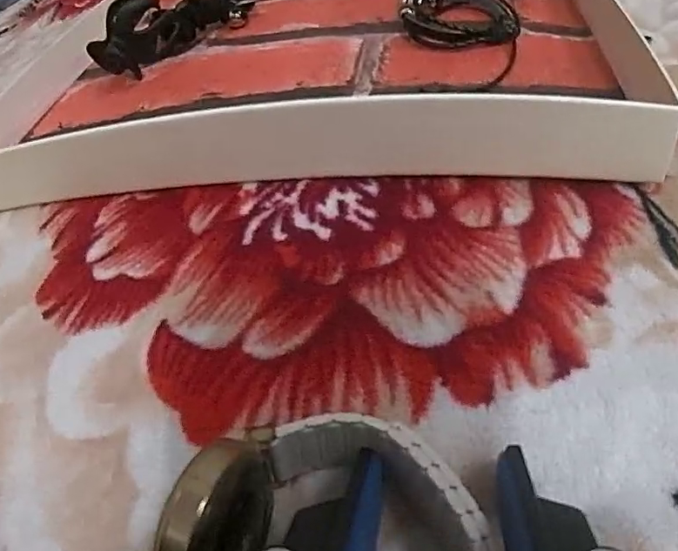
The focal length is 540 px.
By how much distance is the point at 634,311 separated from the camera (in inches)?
5.54

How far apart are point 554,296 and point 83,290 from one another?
6.49 inches

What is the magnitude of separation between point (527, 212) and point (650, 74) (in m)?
0.080

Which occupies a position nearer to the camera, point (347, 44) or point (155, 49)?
point (347, 44)

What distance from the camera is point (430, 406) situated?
13.3 cm

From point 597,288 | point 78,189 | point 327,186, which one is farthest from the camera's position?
point 78,189

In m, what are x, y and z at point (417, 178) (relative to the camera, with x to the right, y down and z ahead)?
(0.028, -0.036, 0.193)

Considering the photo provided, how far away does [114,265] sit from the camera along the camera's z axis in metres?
0.192

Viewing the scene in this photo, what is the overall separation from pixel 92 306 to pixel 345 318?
0.095 metres

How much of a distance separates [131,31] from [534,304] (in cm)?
26.9

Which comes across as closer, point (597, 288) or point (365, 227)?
point (597, 288)

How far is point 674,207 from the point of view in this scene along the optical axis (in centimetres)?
16.6

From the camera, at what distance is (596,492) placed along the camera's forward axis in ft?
0.357

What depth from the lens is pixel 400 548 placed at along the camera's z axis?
111 millimetres

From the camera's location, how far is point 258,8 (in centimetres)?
33.3

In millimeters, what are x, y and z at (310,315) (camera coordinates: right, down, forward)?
(-9, 12, 160)

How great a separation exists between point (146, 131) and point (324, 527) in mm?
158

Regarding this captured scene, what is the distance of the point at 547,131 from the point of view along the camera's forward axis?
16.4 centimetres

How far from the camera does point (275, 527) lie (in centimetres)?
11.8

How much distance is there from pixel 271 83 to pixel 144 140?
84mm

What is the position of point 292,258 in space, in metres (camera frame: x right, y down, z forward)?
(-0.015, -0.006, 0.177)

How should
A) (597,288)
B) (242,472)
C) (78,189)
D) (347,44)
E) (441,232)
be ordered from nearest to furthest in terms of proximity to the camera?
(242,472) < (597,288) < (441,232) < (78,189) < (347,44)

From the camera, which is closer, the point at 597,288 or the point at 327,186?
the point at 597,288
